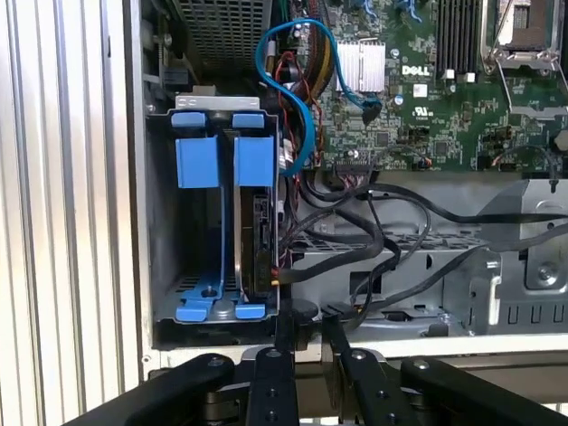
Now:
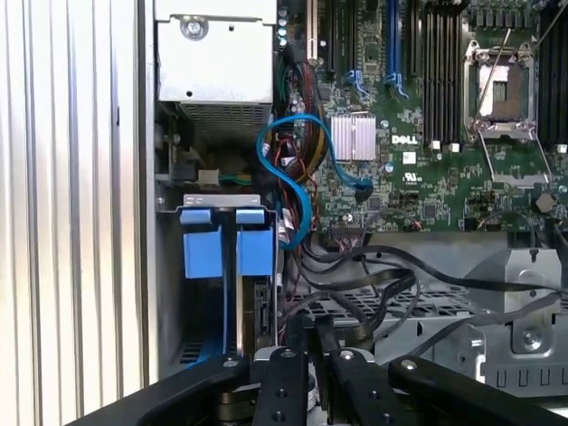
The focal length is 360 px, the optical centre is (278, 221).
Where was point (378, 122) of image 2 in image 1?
[388, 51]
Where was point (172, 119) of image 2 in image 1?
[162, 18]
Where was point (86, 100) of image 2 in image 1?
[74, 26]
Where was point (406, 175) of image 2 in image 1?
[416, 109]
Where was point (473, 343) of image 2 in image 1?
[488, 264]
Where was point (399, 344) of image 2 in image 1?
[407, 277]
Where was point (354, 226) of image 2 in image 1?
[360, 163]
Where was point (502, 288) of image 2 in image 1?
[517, 220]
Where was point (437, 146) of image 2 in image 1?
[451, 76]
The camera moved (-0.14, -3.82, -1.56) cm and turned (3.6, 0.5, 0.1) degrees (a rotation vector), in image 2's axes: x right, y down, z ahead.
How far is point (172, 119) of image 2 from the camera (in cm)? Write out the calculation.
In image 1: (162, 18)
Lens distortion: small
Without the rotation = (162, 18) rotated by (-3.6, -0.5, -0.1) degrees = (162, 47)
Shift in y = 47 - 119 = -72 px
Pixels from centre = 47 - 221 = -174 px
Depth = (focal length * move down - pixels from centre * move ahead) / shift = (360 * (-3.82) - (-174) * (-1.56)) / (-72) = (-1375.2 - 271.44) / (-72) = -1646.64 / (-72) = 22.9 cm
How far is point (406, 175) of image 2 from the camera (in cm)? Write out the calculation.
In image 1: (416, 109)
Lens distortion: small
Without the rotation = (416, 109) rotated by (-3.6, -0.5, -0.1) degrees = (410, 133)
Shift in y = 133 - 175 = -42 px
Pixels from centre = 133 - 221 = -88 px
Depth = (focal length * move down - pixels from centre * move ahead) / shift = (360 * (-3.82) - (-88) * (-1.56)) / (-42) = (-1375.2 - 137.28) / (-42) = -1512.48 / (-42) = 36.0 cm
